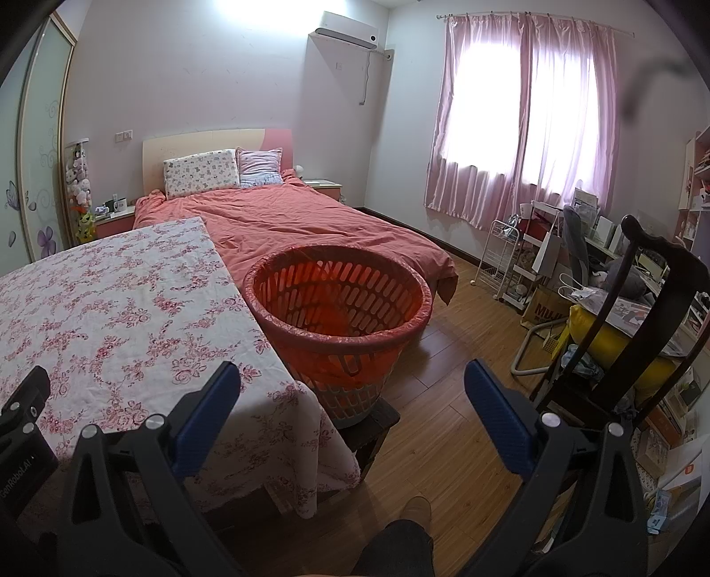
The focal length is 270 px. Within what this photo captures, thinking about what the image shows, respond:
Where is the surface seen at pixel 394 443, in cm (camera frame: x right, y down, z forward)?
(15.3, 56.7, 89.1)

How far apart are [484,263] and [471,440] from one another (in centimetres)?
180.9

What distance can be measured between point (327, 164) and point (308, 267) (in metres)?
2.767

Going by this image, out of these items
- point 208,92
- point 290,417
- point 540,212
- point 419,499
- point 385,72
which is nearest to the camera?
point 290,417

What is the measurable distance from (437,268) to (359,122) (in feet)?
8.200

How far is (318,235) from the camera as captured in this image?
127.8cm

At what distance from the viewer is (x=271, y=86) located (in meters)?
2.050

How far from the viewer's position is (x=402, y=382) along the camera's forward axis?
1162 millimetres

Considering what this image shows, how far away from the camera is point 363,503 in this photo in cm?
67.7

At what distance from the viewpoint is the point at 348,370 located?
1.029ft

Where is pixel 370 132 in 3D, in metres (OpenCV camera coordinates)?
(0.210, -1.959, 2.995)

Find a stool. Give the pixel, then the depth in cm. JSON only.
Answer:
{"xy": [372, 426], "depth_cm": 48.5}

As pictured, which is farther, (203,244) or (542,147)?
(542,147)

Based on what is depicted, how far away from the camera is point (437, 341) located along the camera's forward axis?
4.695 feet

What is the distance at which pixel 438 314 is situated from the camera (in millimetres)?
1654

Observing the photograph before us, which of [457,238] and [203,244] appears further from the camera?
[457,238]

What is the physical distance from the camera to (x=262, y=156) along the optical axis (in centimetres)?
224.7

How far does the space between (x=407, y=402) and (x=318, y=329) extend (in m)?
0.694
